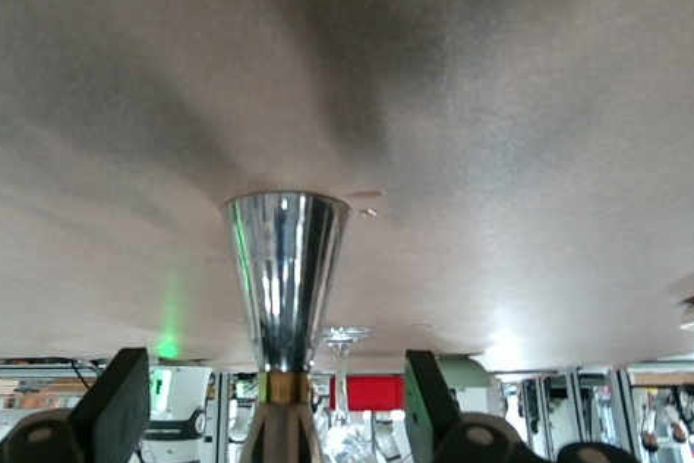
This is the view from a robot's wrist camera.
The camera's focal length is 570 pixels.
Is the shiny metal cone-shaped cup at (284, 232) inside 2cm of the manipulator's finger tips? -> no
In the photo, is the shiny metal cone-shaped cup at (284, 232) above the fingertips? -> yes
